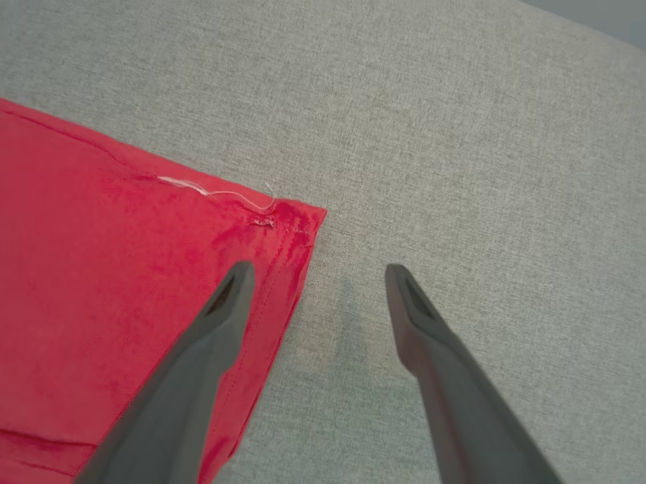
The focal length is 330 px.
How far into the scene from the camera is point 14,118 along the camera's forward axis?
0.538 feet

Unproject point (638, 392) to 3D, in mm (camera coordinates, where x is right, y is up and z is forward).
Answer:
(187, -90, 198)

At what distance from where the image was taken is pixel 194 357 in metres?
0.07

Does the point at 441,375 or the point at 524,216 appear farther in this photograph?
the point at 524,216

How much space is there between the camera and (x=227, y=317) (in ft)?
0.27

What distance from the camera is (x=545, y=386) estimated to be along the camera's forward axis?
19.0 cm

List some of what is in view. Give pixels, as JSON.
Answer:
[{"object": "loose thread", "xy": [207, 193]}]

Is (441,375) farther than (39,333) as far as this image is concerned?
No

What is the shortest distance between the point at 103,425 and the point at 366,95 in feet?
0.74

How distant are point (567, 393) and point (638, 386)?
50 millimetres

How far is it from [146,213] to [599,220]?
26.3cm

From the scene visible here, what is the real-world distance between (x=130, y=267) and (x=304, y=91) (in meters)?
0.14

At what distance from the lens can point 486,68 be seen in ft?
0.70

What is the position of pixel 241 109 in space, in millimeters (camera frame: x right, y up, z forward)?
(-46, 74, 183)

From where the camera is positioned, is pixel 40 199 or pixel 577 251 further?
pixel 577 251

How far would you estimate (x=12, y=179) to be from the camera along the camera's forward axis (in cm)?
16.1

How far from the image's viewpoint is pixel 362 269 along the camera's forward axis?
0.18 m

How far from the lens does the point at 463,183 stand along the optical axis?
0.643 feet
